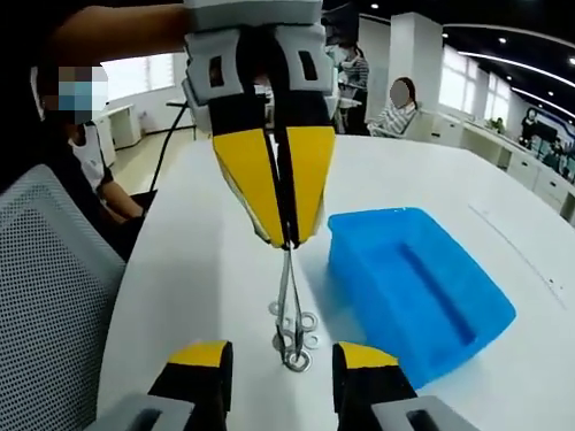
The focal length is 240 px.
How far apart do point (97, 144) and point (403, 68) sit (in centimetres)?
422.3

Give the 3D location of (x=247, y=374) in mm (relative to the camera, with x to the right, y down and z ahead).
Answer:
(-28, 112, 145)

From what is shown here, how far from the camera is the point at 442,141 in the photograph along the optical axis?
2.686 m

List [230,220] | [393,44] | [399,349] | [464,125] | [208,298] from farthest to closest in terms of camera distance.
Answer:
[393,44] → [464,125] → [230,220] → [208,298] → [399,349]

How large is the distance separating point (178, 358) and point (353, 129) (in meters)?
2.493

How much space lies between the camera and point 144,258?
0.784 ft

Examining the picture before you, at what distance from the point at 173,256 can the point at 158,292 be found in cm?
5.2

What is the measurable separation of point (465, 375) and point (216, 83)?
27.0 cm

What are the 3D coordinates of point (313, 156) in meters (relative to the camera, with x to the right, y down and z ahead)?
(0.010, -0.023, 0.094)

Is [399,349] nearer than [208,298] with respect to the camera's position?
Yes

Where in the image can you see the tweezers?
(286, 287)

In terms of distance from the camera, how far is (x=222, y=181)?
0.410 m

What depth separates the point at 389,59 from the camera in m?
3.528

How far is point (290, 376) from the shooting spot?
14.6 centimetres

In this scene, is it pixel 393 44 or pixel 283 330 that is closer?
pixel 283 330

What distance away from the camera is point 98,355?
5.87 inches

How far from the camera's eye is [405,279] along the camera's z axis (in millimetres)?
227

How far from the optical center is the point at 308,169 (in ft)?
0.305
